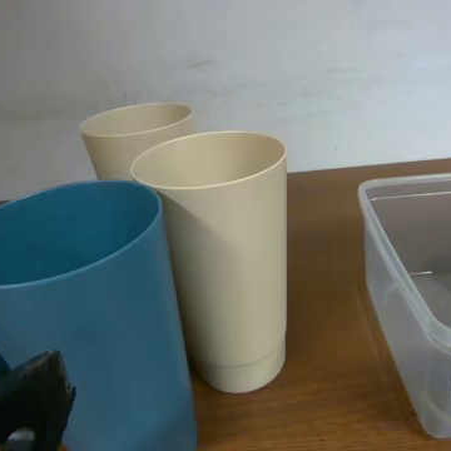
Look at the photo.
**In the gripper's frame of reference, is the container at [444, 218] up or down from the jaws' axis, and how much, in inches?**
Down by 3.2 in.

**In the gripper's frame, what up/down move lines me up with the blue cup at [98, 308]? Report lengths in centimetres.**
Down by 3.3 cm.

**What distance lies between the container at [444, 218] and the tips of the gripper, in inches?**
Approx. 12.3 in.

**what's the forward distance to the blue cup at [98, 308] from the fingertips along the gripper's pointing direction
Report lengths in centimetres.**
Approx. 6.6 cm.

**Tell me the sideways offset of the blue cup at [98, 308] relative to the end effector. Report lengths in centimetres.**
Left by 7.0 cm.

